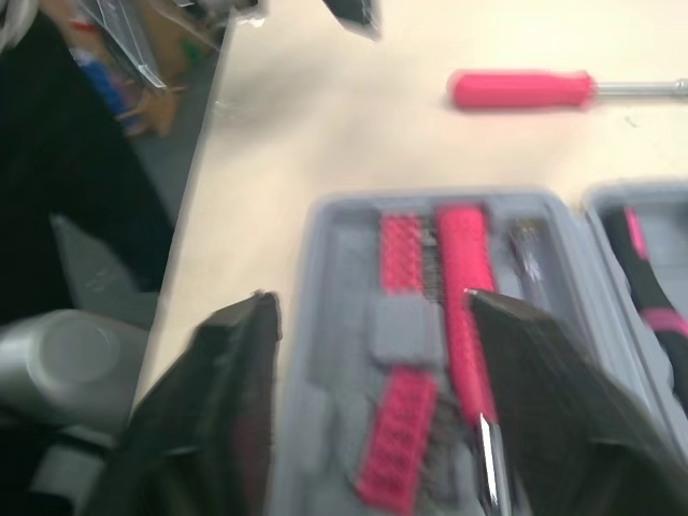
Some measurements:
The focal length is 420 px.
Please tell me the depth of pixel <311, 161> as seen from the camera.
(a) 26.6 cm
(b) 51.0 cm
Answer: a
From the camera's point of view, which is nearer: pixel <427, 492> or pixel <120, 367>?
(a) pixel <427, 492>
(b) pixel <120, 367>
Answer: a
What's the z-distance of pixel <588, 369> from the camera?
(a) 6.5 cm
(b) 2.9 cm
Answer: a
